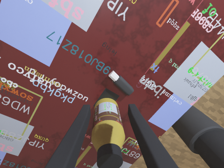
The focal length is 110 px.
Query: Checking: how far is the plug at pixel 121,83 from my camera right now?
a: 74 mm
b: 197 mm
c: 45 mm
d: 121 mm
Result: b: 197 mm
Query: Tell me how far into the scene the bottle at pixel 107,134 sits, measured from the camera.
a: 22 mm
b: 41 mm
c: 77 mm
d: 143 mm
Result: d: 143 mm
Query: Judge whether the spot at 104,62 lies more than 110 mm away from the camera.
a: No
b: Yes
Result: b: Yes
